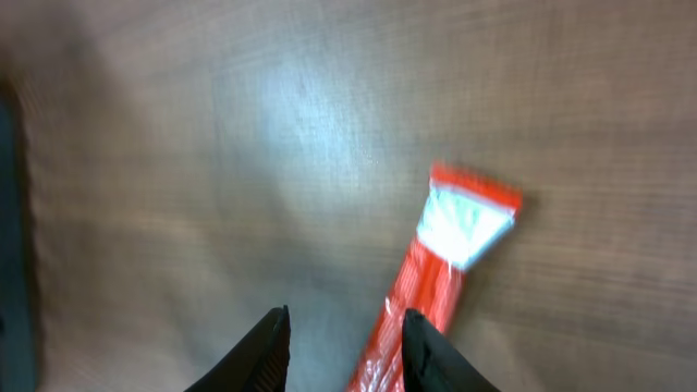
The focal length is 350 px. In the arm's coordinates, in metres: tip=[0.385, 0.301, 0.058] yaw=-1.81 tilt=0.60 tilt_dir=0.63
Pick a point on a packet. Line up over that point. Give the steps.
Packet: at (449, 261)
Spot straight below the gripper: (411, 272)
Error right in the image ≈ 0.015 m
Error up in the image ≈ 0.006 m
Image right, in the arm's axes = (cos(yaw), sin(yaw)) = (cos(-1.81), sin(-1.81)) = (-0.237, -0.972)
Image up, in the arm's axes = (-sin(yaw), cos(yaw)) = (0.972, -0.237)
Move = error right · image right + error up · image up = 0.015 · (-0.237, -0.972) + 0.006 · (0.972, -0.237) = (0.002, -0.016) m
New position = tip + move = (0.385, 0.301) + (0.002, -0.016) = (0.387, 0.285) m
Distance to move = √(0.002² + (-0.016)²) = 0.016 m
Lined up already (within 0.02 m)? 0.016 < 0.02, so yes
